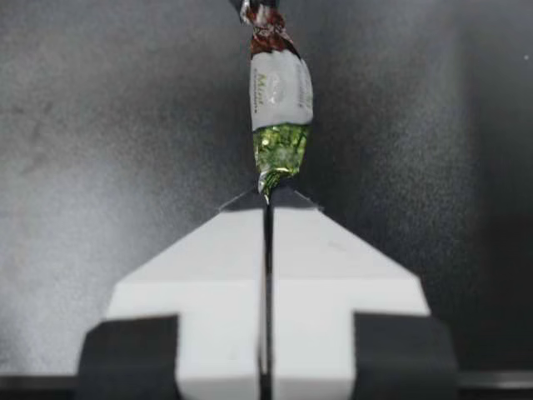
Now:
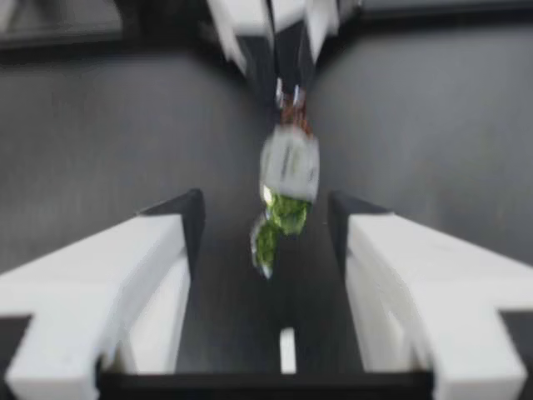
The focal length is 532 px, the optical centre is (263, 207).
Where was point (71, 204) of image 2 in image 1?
[49, 57]
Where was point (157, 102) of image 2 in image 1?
out of view
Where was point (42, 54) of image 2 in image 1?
out of view
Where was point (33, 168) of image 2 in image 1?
out of view
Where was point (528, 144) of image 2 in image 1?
out of view
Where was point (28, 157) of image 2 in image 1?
out of view
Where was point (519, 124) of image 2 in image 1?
out of view
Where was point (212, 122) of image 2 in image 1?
out of view
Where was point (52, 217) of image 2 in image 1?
[31, 73]
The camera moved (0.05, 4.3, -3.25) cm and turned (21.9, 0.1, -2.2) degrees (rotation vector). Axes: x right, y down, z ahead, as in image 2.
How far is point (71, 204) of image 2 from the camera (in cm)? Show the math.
Match in image 1: (49, 57)
Lens distortion: small
Corrected for the turn = (49, 57) rotated by (-21.9, -0.1, 2.2) degrees = (57, 256)
Disparity in y = 256 − 204 = 52 px
Pixels from centre = 256 − 207 = 49 px
Depth = (focal length × move down − pixels from centre × move ahead) / disparity = (532 × 4.3 − 49 × (-3.25)) / 52 = (2287.6 − (-159.25)) / 52 = 2446.85 / 52 = 47.1 cm
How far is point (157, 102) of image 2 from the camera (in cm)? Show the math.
Match in image 1: out of view, so can't triangulate
Estimated depth ≈ 54.2 cm
